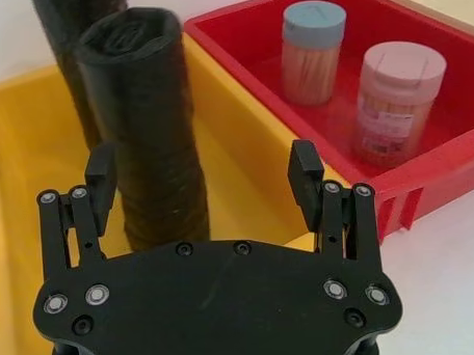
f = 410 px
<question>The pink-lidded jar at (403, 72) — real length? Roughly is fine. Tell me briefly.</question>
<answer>About 91 millimeters, I think.</answer>
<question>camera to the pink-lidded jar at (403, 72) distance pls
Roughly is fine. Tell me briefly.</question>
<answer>Close to 262 millimeters.</answer>
